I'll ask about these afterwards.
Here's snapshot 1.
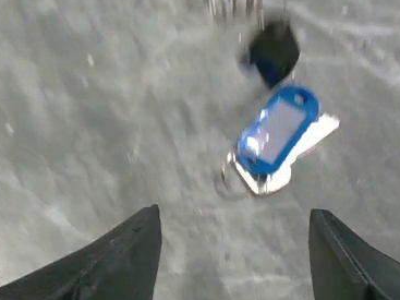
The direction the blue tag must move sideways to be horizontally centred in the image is left.
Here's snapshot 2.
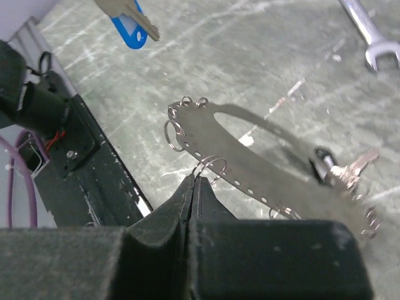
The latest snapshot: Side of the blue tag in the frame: left.
